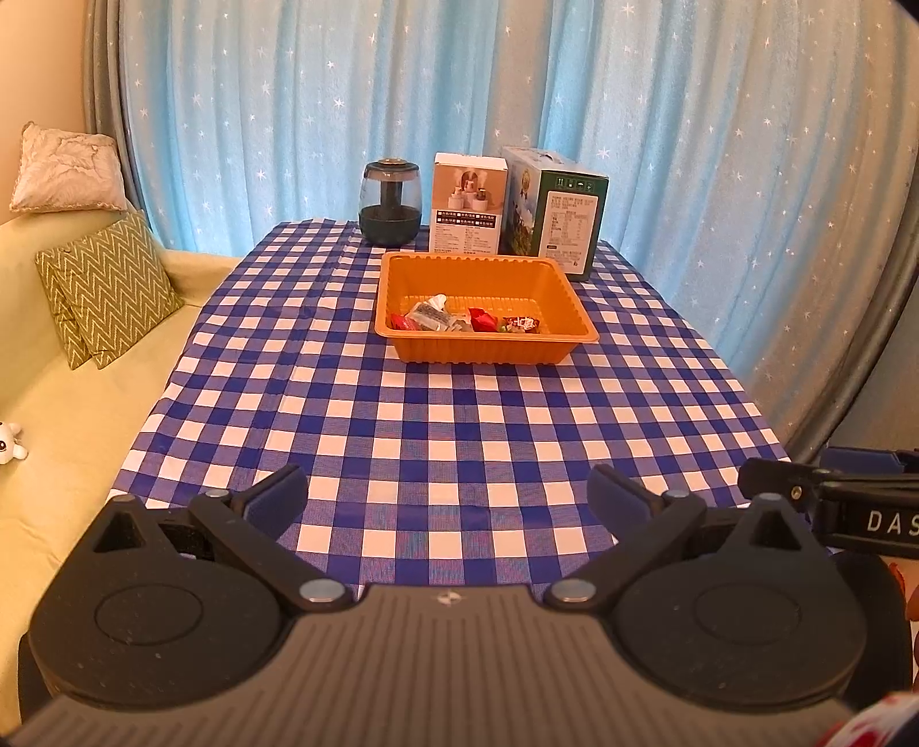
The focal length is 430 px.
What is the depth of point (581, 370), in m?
0.556
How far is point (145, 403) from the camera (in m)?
0.876
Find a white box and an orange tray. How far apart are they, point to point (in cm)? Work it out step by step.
White box: pixel (470, 185), depth ≈ 73.1 cm
Orange tray: pixel (505, 286), depth ≈ 67.0 cm
Difference across the image ≈ 20.7 cm
Depth difference = 73.1 - 67.0 = 6.1 cm
Total distance = sqrt(difference across the image^2 + depth difference^2) = sqrt(20.7^2 + 6.1^2) = 21.6 cm
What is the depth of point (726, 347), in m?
1.102
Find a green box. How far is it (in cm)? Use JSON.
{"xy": [553, 208], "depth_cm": 67.8}
